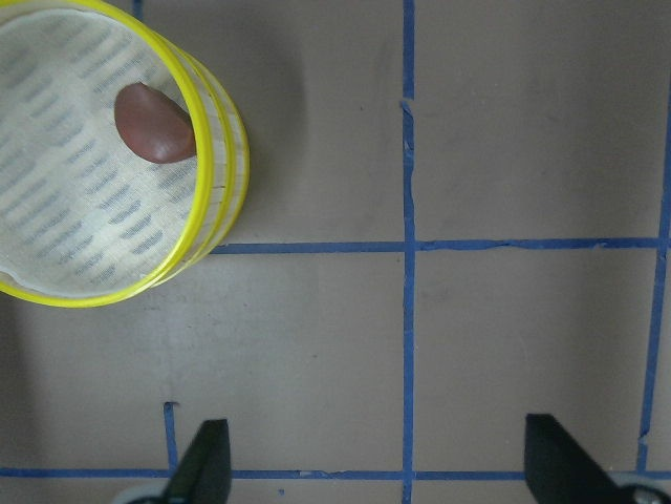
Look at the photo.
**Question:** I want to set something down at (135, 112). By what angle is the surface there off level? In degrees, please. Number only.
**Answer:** 9

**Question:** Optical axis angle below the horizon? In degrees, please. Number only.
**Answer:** 79

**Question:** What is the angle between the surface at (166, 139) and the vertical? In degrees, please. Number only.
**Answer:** 62

